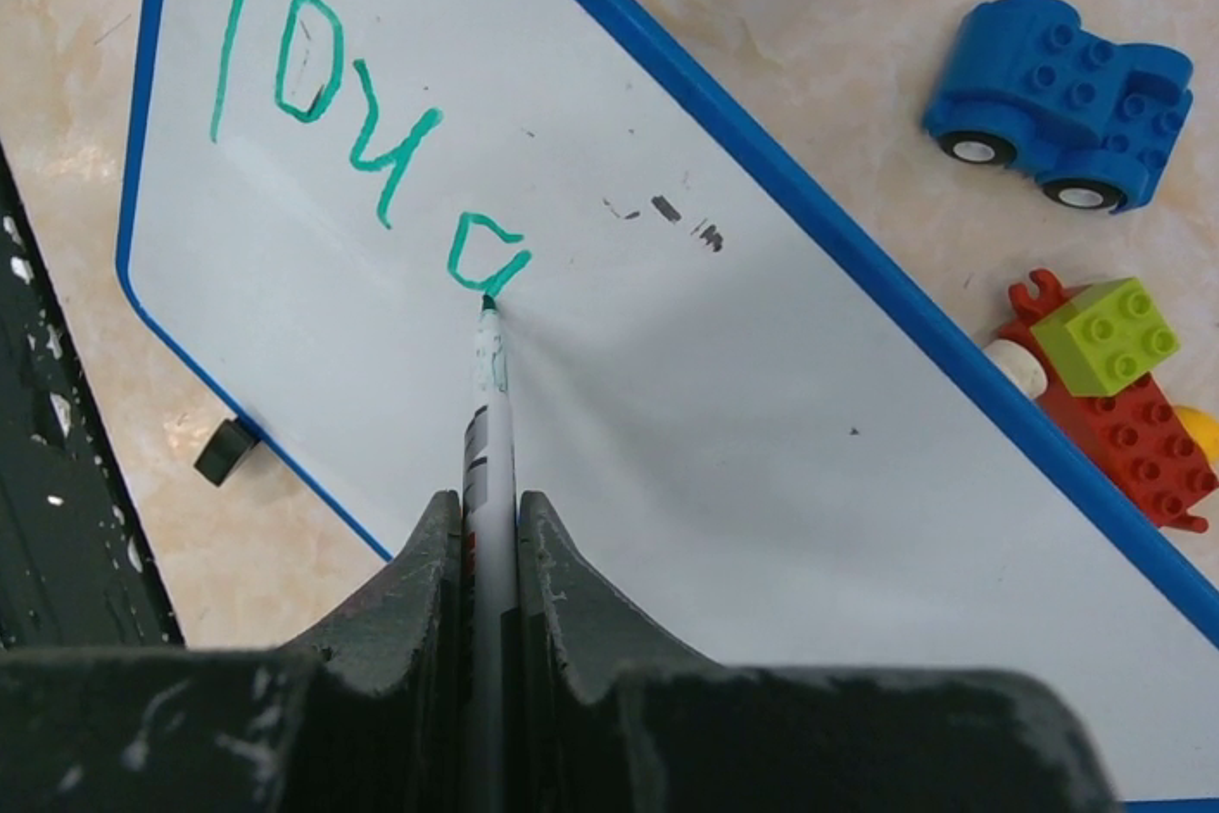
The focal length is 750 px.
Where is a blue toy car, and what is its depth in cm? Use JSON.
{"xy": [1059, 104], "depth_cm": 27.4}
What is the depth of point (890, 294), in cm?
12.8
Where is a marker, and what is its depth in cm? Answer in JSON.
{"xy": [489, 489], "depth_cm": 12.6}
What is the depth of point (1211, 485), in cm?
28.8
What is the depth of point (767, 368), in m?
0.15
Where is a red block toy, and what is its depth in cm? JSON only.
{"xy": [1124, 428], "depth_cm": 28.3}
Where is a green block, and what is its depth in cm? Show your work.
Location: (1105, 337)
Endpoints: (1076, 295), (1134, 381)
Span in pixels = √((1134 - 1076)² + (381 - 295)²) = 104 px
True span ≈ 3.6 cm
Distance from the camera = focal length × true span / span in pixels = 750 × 3.6 / 104 = 26.0 cm
